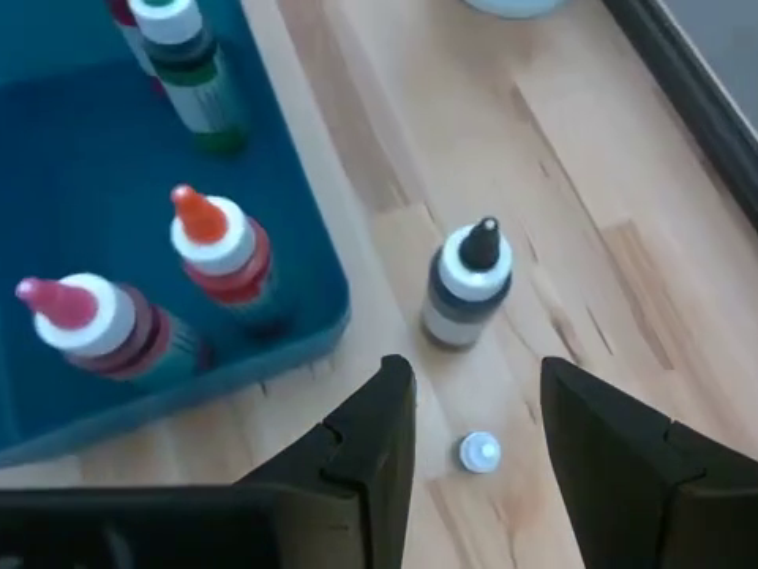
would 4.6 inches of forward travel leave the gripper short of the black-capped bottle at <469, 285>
Nope.

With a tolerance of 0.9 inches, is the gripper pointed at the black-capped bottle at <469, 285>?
Yep.

